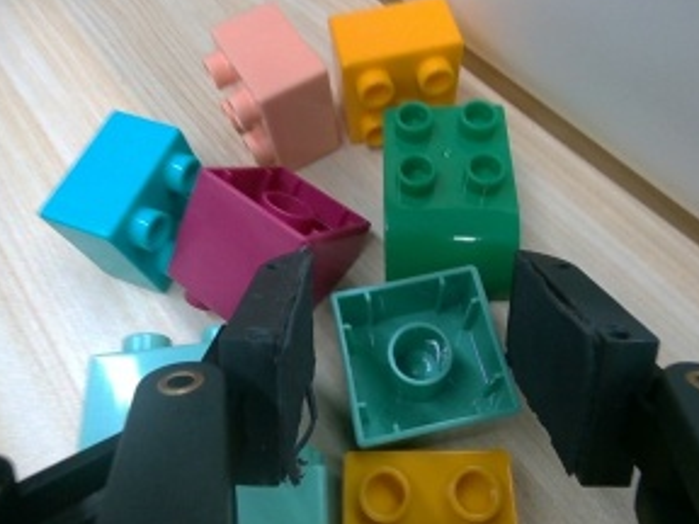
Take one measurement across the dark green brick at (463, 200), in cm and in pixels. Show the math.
Real span ≈ 3.1 cm
Edge pixels: (384, 200), (518, 200)
Apparent span = 518 - 384 = 134 px
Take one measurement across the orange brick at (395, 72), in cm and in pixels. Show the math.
Real span ≈ 3.2 cm
Edge pixels: (342, 84), (463, 59)
Apparent span = √((463 - 342)² + (84 - 59)²) = 124 px
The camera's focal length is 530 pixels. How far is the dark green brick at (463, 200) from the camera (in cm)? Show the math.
Depth = focal length × real span / apparent span = 530 × 3.1 / 134 = 12.3 cm
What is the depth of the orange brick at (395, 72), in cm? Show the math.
Depth = focal length × real span / apparent span = 530 × 3.2 / 124 = 13.7 cm
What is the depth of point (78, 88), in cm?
17.4
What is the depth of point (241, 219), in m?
0.114
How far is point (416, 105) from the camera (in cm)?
13.1
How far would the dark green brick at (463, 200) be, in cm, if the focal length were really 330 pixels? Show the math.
Depth = focal length × real span / apparent span = 330 × 3.1 / 134 = 7.6 cm
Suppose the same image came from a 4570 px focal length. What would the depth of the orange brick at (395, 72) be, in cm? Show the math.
Depth = focal length × real span / apparent span = 4570 × 3.2 / 124 = 117.9 cm
